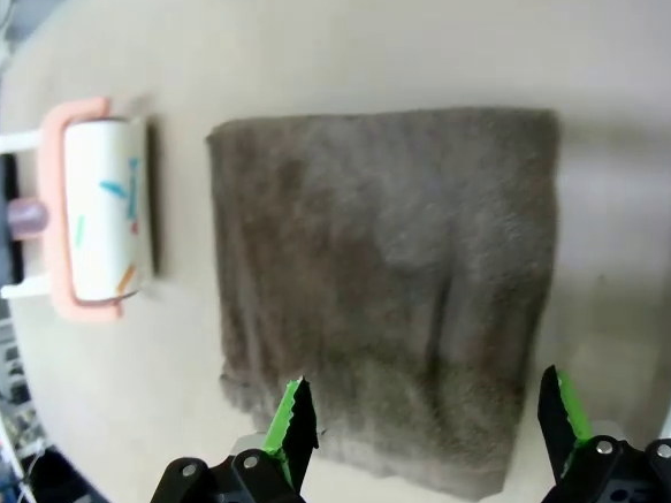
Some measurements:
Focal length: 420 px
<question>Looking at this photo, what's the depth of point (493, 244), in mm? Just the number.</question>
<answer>141</answer>
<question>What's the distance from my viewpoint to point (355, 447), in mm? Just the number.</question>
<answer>184</answer>
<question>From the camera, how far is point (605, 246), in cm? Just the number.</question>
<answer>12.6</answer>
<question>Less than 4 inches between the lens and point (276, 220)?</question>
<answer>no</answer>
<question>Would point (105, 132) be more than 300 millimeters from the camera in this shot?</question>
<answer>no</answer>
